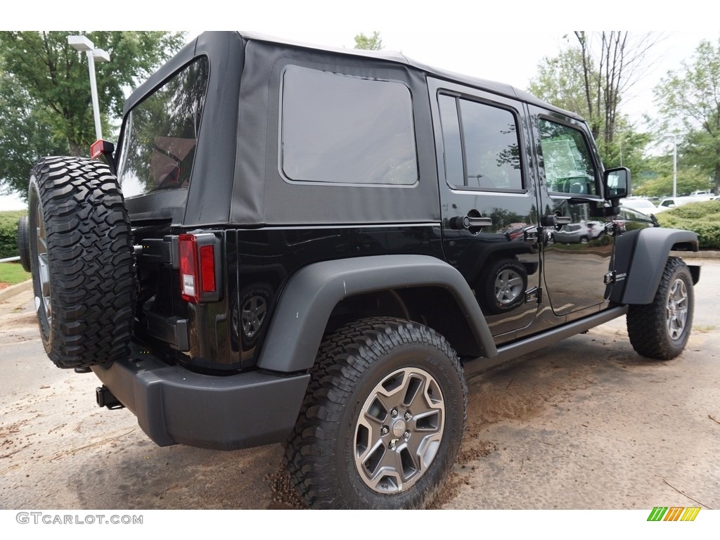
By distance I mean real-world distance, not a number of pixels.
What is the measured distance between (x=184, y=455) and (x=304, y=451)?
1.22 metres

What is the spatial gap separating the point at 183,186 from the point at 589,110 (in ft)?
42.0

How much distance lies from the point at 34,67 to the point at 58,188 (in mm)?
15047

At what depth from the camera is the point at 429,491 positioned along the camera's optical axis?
6.78ft

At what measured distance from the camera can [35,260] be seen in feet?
7.54

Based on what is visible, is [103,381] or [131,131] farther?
[131,131]

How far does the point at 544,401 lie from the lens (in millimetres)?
3207

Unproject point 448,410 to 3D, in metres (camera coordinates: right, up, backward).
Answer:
(0.41, -0.65, -2.13)

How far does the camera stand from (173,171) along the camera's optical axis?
2098mm

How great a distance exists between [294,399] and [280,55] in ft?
4.35

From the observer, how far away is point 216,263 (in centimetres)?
161

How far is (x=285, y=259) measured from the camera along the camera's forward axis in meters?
1.76

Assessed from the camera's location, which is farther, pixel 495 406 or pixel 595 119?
pixel 595 119

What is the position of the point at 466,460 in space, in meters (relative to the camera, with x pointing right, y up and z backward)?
(0.57, -1.02, -2.47)

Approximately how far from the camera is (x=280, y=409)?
65.9 inches

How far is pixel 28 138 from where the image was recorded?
68.2ft

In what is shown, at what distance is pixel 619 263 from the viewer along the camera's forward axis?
3.73m

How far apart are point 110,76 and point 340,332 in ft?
51.7

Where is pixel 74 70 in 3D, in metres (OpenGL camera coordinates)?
(-8.29, 5.80, -13.49)

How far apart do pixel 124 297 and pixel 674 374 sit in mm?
3931

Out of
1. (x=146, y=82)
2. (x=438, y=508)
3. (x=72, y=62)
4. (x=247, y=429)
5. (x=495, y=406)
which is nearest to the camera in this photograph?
(x=247, y=429)

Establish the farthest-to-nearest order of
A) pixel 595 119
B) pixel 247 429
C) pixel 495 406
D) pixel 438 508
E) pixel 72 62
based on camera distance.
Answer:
pixel 72 62 → pixel 595 119 → pixel 495 406 → pixel 438 508 → pixel 247 429

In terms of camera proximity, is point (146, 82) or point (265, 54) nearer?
point (265, 54)
